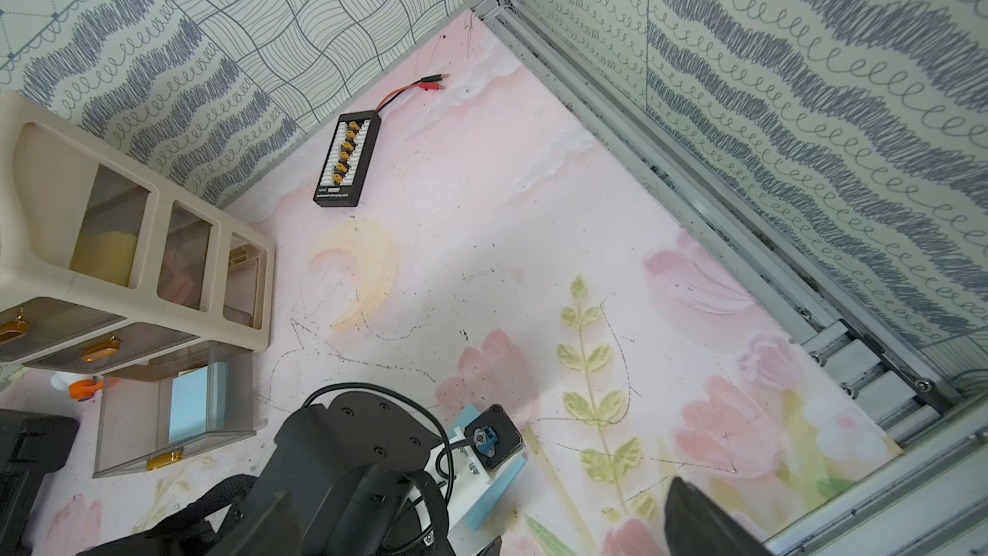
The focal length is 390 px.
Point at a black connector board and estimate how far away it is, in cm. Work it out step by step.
Location: (344, 169)
Endpoints: (333, 206), (362, 112)
Size in pixels = √((362 − 333)² + (206 − 112)²) = 98 px
Actual size ≈ 14.6 cm
Distance from the camera = focal length × actual size ÷ size in pixels = 390 × 14.6 ÷ 98 = 58.1 cm
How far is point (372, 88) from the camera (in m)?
0.620
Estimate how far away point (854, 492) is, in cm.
28.6
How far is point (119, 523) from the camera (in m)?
0.506
